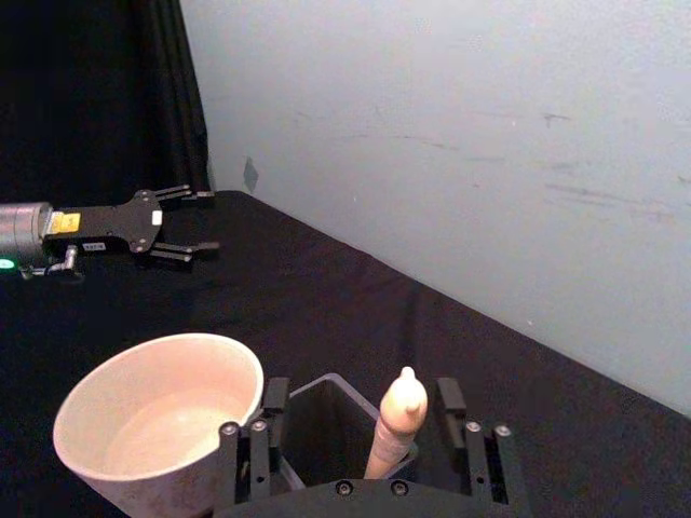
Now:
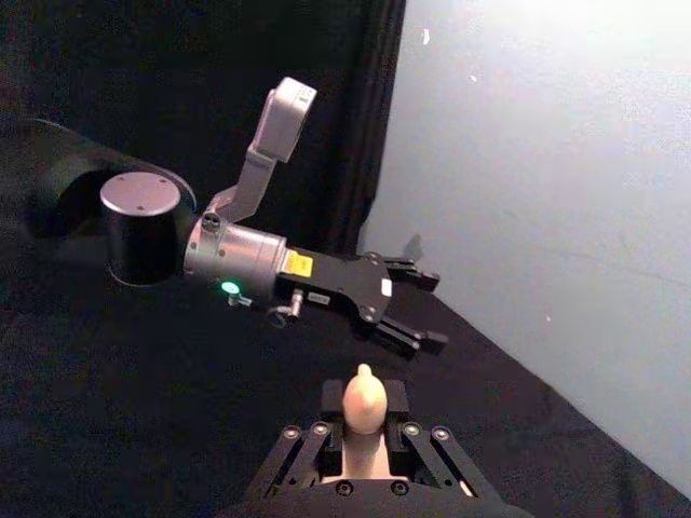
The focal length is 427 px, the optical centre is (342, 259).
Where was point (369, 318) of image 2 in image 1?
[139, 249]
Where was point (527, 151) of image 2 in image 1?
[297, 51]
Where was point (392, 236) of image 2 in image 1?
[231, 165]
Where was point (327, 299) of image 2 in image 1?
[102, 244]
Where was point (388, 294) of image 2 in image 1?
[158, 223]
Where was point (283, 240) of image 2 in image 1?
[39, 206]
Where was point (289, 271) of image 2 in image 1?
[55, 231]
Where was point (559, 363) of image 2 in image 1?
[370, 233]
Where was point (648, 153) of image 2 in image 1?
[372, 29]
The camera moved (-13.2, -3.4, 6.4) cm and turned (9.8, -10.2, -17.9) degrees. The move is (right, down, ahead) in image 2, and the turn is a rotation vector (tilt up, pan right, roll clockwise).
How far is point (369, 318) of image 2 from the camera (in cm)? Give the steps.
Match in image 1: (139, 249)
Lens distortion: small
Without the rotation = (139, 249) rotated by (-9.8, 10.2, 17.9) degrees = (226, 273)
Shift in x = 226 - 369 = -143 px
Pixels from centre = 226 - 342 = -116 px
Depth = (focal length * move right - pixels from centre * move ahead) / shift = (427 * (-13.2) - (-116) * 6.4) / (-143) = (-5636.4 - (-742.4)) / (-143) = -4894 / (-143) = 34.2 cm
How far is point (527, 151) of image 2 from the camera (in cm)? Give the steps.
Match in image 1: (297, 51)
Lens distortion: small
Without the rotation = (297, 51) rotated by (-9.8, 10.2, 17.9) degrees = (424, 141)
Shift in x = 424 - 527 = -103 px
Pixels from centre = 424 - 342 = 82 px
Depth = (focal length * move right - pixels from centre * move ahead) / shift = (427 * (-13.2) - 82 * 6.4) / (-103) = (-5636.4 - 524.8) / (-103) = -6161.2 / (-103) = 59.8 cm
